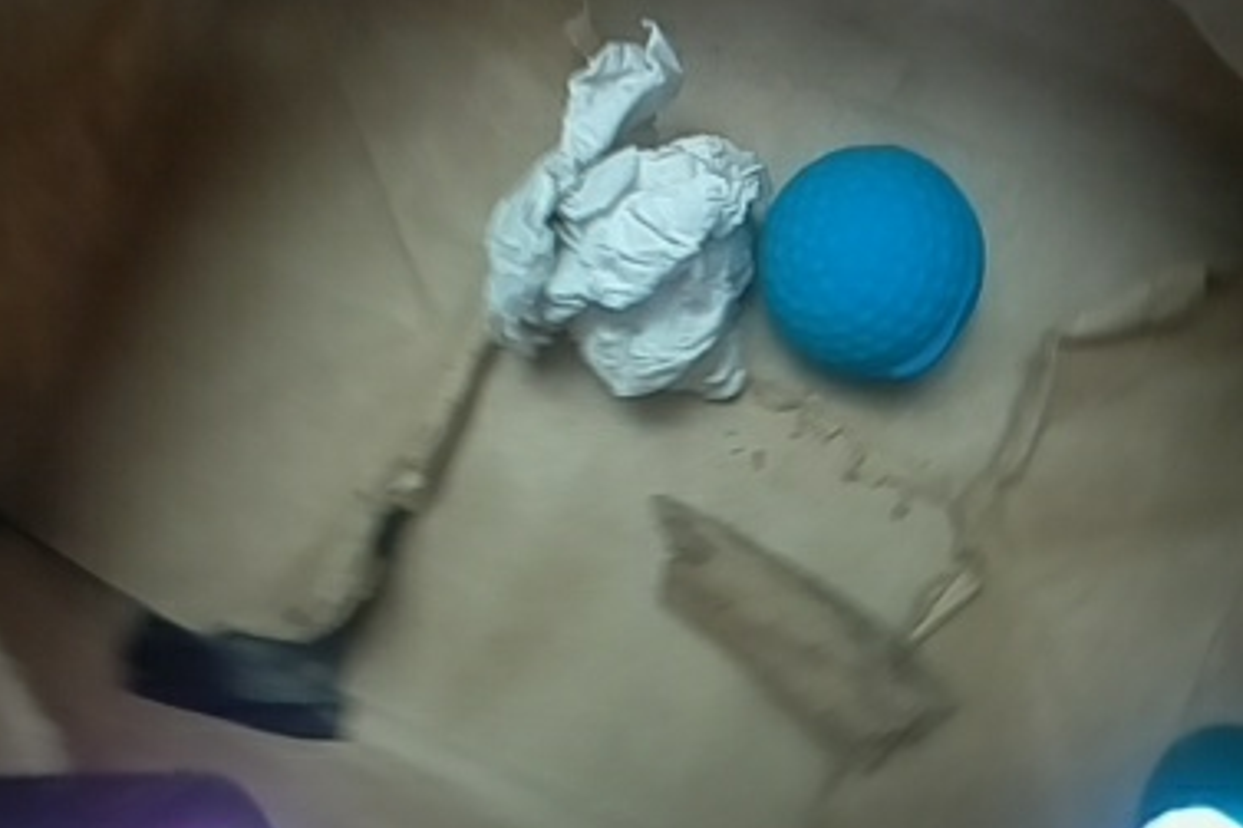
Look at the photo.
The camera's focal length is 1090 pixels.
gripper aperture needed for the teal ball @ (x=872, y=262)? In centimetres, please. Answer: About 3.8 centimetres across.
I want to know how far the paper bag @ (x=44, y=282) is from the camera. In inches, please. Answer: The depth is 9.1 inches.
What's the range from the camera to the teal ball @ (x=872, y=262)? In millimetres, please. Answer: The teal ball @ (x=872, y=262) sits about 180 millimetres away.
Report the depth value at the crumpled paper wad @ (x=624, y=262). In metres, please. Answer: The camera is 0.176 metres from the crumpled paper wad @ (x=624, y=262).
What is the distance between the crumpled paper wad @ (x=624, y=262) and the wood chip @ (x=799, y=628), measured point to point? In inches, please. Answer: The distance is about 3.0 inches.
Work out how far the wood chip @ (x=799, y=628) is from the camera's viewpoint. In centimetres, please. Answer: Maybe 20.2 centimetres.
